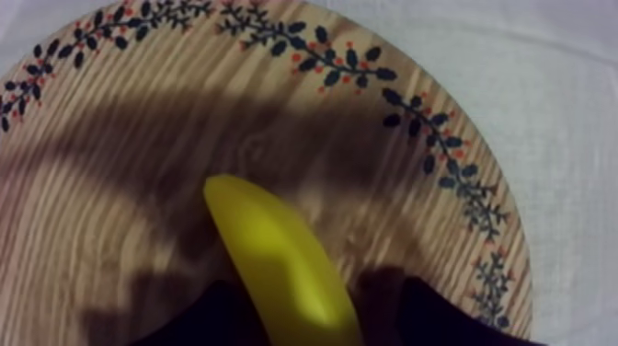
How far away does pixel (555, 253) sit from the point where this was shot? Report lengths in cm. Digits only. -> 15.8
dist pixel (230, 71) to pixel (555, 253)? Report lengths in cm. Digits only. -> 19.2
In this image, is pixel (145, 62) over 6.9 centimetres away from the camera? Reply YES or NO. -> YES.
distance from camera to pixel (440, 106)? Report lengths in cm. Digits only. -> 14.8
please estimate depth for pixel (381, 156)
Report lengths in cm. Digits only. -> 14.7
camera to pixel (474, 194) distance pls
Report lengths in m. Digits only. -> 0.146
